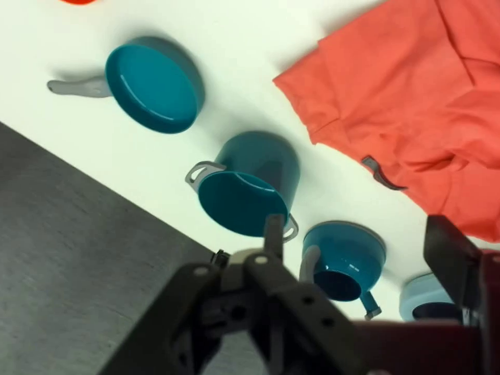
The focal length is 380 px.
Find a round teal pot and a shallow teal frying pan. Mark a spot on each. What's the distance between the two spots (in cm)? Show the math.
Round teal pot: pixel (265, 157), depth ≈ 45.1 cm
Shallow teal frying pan: pixel (153, 89), depth ≈ 46.7 cm
Offset across the image ≈ 16.1 cm
Depth offset = 46.7 - 45.1 = 1.6 cm
Distance = sqrt(offset across the image^2 + depth offset^2) = sqrt(16.1^2 + 1.6^2) = 16.2 cm
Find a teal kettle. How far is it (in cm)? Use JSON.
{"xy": [357, 249], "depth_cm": 53.5}
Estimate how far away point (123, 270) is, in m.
0.858
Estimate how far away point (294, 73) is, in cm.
39.3
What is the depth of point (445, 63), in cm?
32.7
